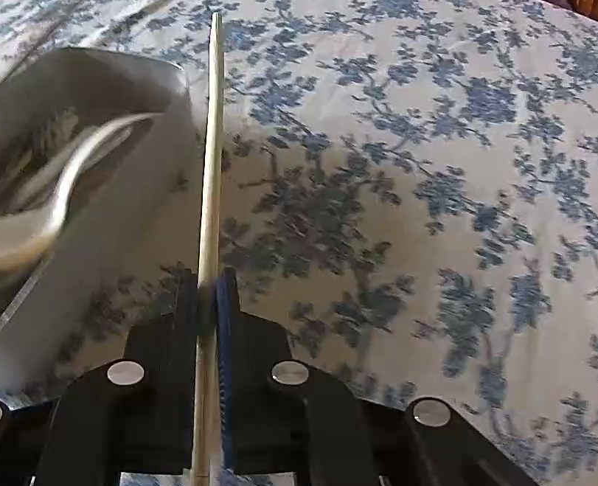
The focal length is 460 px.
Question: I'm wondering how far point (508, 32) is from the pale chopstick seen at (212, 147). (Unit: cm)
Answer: 41.8

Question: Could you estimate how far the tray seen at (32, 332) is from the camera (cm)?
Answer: 17.0

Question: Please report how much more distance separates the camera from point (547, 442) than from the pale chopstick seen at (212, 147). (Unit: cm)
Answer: 4.2

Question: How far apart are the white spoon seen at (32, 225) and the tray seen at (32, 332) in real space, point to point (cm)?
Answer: 6.4

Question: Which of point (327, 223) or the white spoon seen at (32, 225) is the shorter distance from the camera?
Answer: white spoon seen at (32, 225)

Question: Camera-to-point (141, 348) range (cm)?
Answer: 8.9

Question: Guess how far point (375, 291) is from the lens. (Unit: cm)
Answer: 23.8

